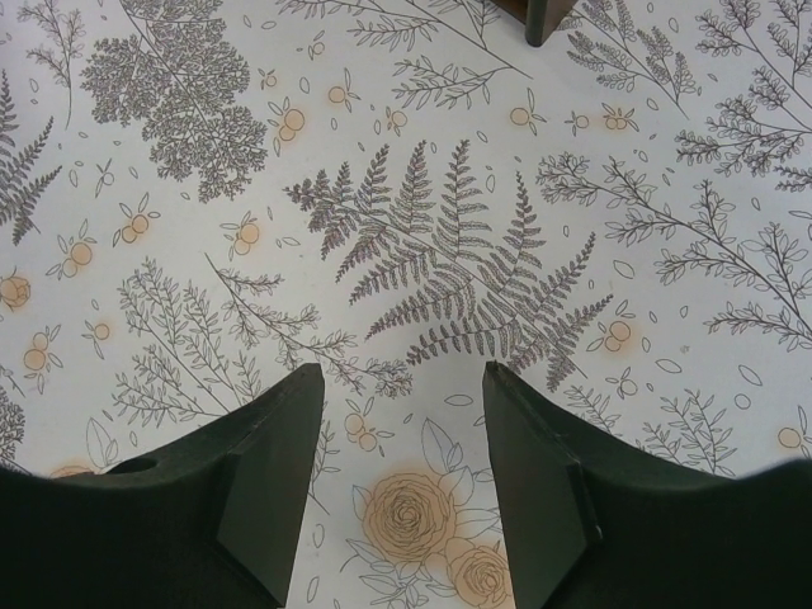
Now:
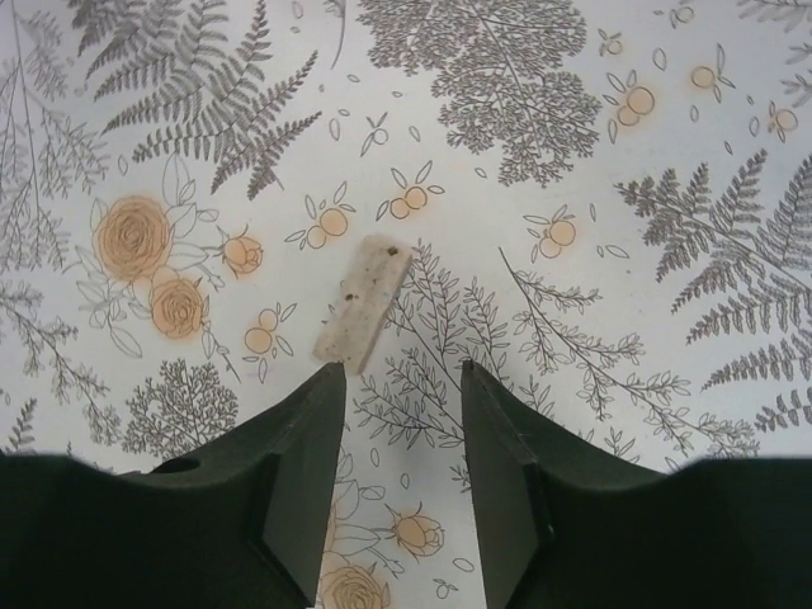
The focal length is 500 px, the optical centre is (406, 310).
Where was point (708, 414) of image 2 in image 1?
[372, 359]
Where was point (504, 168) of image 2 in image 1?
[201, 189]
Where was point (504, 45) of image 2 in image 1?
[191, 91]
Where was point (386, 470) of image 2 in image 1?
[143, 447]
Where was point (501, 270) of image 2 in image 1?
[209, 271]
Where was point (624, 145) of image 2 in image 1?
[287, 156]
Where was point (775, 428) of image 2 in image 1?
[421, 360]
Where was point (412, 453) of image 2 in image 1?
[161, 430]
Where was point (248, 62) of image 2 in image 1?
[1, 133]
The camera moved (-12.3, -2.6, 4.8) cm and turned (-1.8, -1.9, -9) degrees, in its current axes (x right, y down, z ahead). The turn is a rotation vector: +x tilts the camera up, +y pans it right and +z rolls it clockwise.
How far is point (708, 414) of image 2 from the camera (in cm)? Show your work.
Match in image 1: (372, 359)
Lens distortion: small
With the camera's turn undone = (372, 359) rotated by (1.8, 1.9, 9) degrees = (383, 339)
Parallax in x = 383 − 708 = -325 px
Pixels from centre = 383 − 406 = -23 px
Depth = (focal length × move right − pixels from centre × move ahead) ÷ parallax = (500 × (-12.3) − (-23) × 4.8) ÷ (-325) = (-6150 − (-110.4)) ÷ (-325) = -6039.6 ÷ (-325) = 18.6 cm
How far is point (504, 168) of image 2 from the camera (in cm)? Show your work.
Match in image 1: (201, 189)
Lens distortion: small
With the camera's turn undone = (201, 189) rotated by (1.8, 1.9, 9) degrees = (241, 145)
Parallax in x = 241 − 504 = -263 px
Pixels from centre = 241 − 406 = -165 px
Depth = (focal length × move right − pixels from centre × move ahead) ÷ parallax = (500 × (-12.3) − (-165) × 4.8) ÷ (-263) = (-6150 − (-792)) ÷ (-263) = -5358 ÷ (-263) = 20.4 cm
